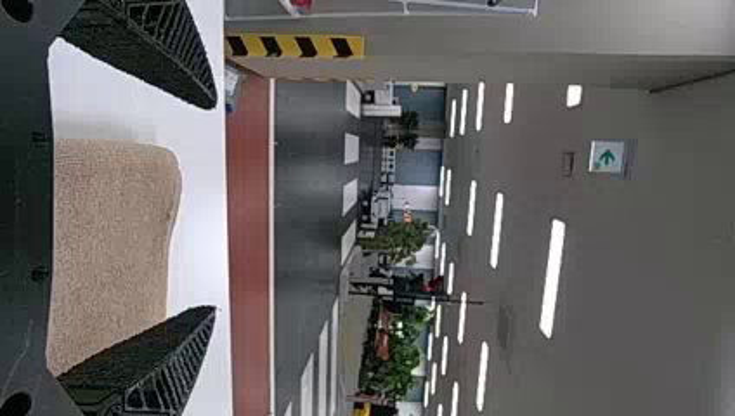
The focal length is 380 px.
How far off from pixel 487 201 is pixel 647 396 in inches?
200.15

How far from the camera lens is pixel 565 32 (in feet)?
5.90

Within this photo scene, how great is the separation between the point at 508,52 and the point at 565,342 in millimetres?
2966

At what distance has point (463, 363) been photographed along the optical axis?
809.1 centimetres

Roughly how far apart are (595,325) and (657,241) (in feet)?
3.37

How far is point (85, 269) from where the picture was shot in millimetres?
260

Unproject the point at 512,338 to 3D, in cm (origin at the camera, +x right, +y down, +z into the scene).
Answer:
(203.9, 187.2, 527.3)

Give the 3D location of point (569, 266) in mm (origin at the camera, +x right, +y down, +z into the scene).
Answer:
(1967, 583, 3641)

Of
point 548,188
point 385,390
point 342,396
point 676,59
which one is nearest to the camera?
point 676,59

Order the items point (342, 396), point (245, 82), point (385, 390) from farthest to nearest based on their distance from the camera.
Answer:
point (385, 390) > point (342, 396) > point (245, 82)

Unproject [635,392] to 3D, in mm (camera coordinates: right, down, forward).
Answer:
(1826, 1272, 2535)

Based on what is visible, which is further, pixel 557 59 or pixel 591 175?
pixel 591 175

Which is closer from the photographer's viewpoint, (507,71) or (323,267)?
(507,71)

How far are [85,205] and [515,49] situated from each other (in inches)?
78.05

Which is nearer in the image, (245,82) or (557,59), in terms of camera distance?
(557,59)

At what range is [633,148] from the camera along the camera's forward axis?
8.870 feet

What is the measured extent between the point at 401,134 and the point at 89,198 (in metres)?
12.78

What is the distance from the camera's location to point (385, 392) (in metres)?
9.55

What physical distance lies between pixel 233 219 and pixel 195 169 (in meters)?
2.23

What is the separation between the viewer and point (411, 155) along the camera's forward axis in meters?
12.74

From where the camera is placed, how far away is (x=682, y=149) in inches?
88.00

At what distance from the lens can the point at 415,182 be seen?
12828 millimetres

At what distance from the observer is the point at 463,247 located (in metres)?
9.35
